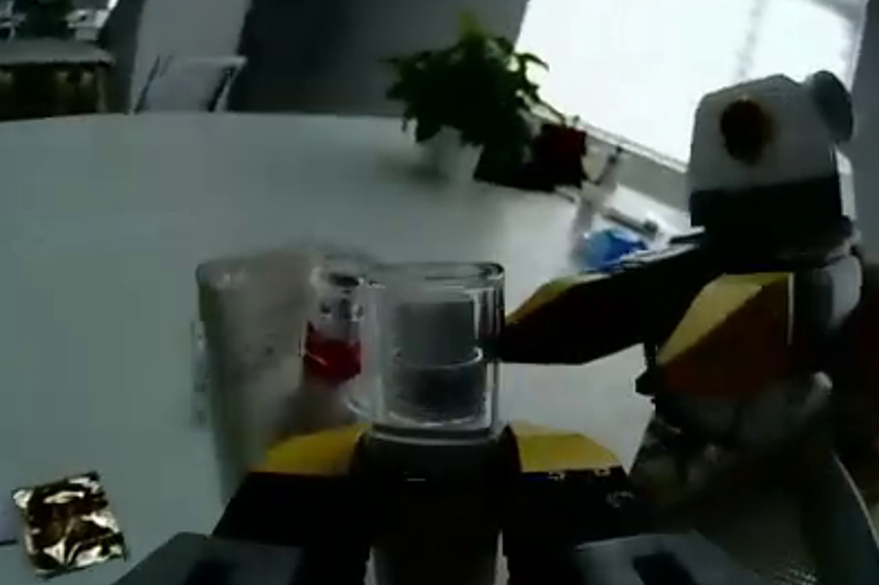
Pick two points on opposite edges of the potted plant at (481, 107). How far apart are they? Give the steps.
Physical size: about 30.1 cm
Edges: (446, 48), (514, 162)
Apparent size = sqrt((514 - 446)^2 + (162 - 48)^2) = 133 px
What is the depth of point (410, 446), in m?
0.095
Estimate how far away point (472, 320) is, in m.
0.094
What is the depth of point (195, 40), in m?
2.346
